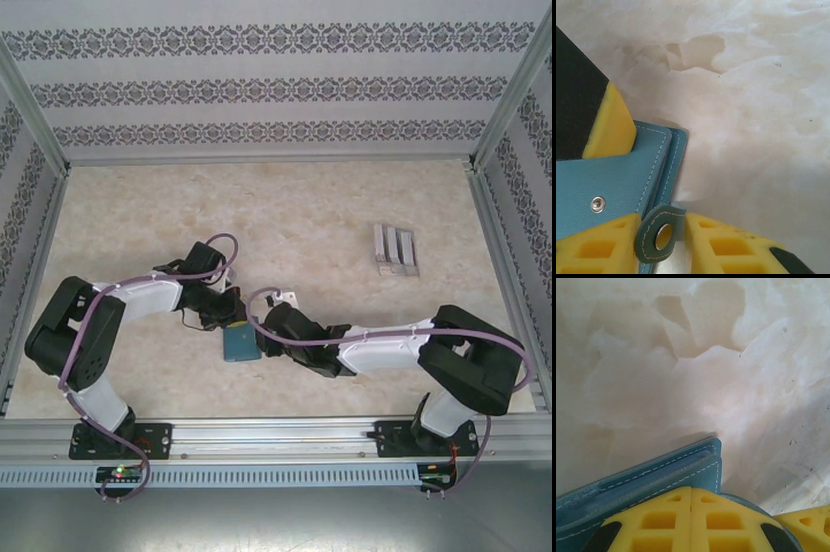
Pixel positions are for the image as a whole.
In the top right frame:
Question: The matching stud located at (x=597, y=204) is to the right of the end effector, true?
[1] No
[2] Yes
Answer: 1

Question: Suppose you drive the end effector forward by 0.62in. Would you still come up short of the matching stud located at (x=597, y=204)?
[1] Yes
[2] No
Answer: 1

